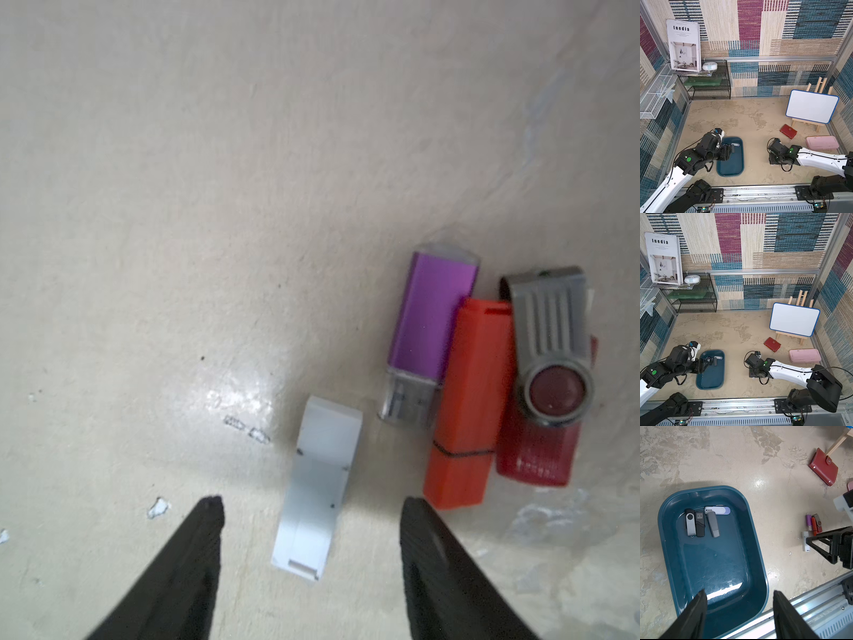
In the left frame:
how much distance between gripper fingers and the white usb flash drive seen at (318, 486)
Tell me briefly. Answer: 2.0 cm, roughly.
